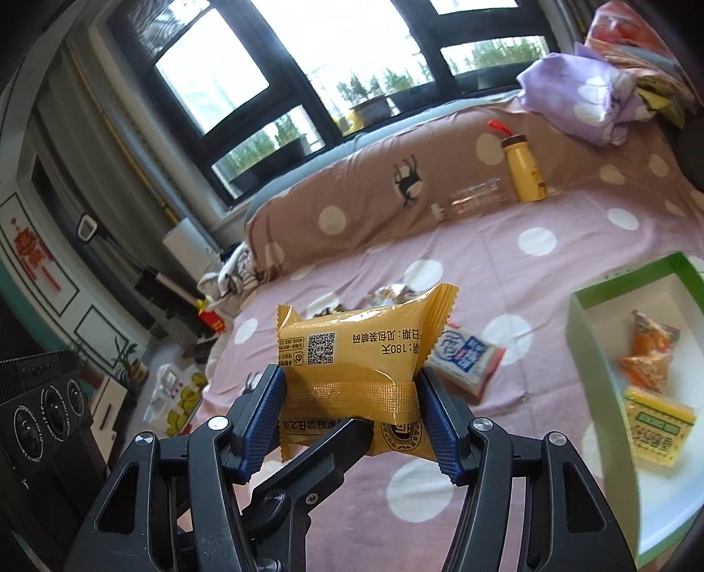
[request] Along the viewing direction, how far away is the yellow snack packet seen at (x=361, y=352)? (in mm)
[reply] I'd say 107 millimetres.
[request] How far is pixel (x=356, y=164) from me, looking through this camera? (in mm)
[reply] 563 millimetres.
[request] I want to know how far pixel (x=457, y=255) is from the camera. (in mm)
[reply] It's about 431 millimetres away.
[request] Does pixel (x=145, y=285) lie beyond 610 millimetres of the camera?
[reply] yep
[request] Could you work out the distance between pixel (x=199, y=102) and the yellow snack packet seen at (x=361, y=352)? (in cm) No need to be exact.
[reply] About 152 centimetres, straight-line.
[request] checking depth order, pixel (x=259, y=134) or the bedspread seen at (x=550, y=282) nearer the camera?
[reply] The bedspread seen at (x=550, y=282) is closer.
